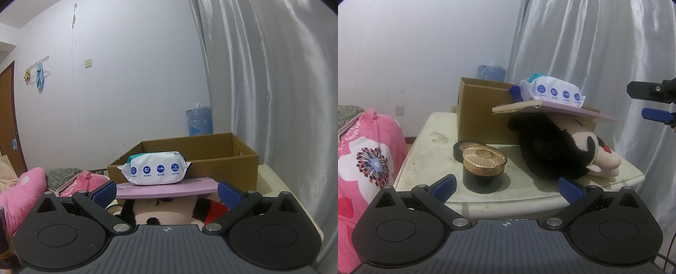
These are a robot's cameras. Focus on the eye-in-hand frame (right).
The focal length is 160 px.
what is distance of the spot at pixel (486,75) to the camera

I'd estimate 1.115 meters.

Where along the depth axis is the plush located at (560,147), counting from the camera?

The depth is 0.192 meters.

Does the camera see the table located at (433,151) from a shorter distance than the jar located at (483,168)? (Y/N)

N.

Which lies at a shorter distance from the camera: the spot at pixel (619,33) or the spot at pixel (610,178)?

It's the spot at pixel (610,178).

